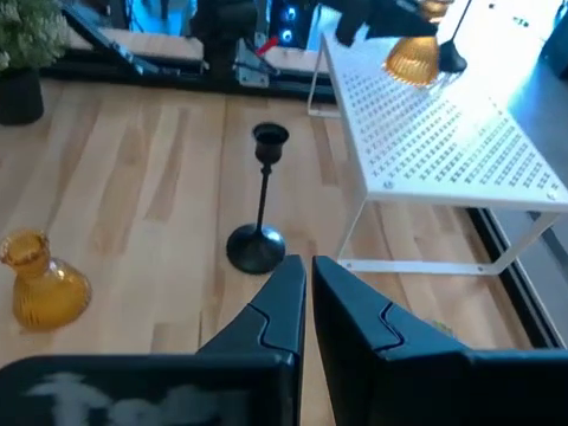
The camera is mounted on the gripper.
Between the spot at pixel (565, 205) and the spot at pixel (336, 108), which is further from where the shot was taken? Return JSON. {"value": "spot at pixel (336, 108)"}
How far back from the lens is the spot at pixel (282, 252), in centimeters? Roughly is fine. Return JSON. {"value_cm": 45}
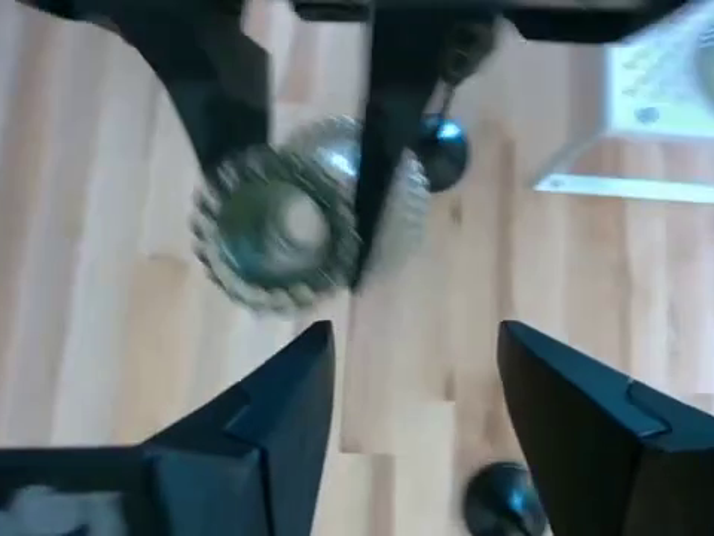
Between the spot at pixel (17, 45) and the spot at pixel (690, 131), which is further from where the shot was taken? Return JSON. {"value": "spot at pixel (17, 45)"}
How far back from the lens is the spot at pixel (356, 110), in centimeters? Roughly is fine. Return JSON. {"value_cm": 41}
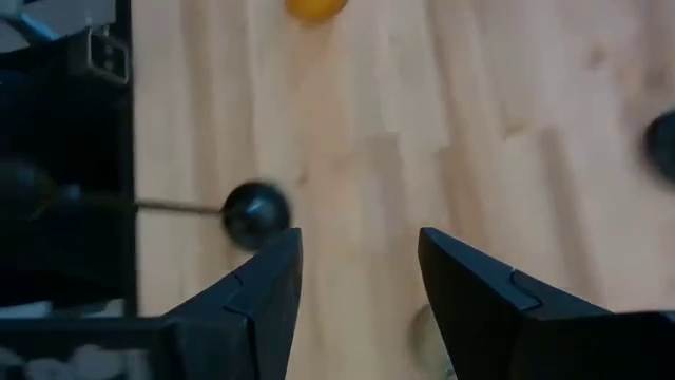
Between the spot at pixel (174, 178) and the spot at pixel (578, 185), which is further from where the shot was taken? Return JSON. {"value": "spot at pixel (174, 178)"}
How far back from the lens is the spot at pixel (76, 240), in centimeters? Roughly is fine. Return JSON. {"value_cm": 37}
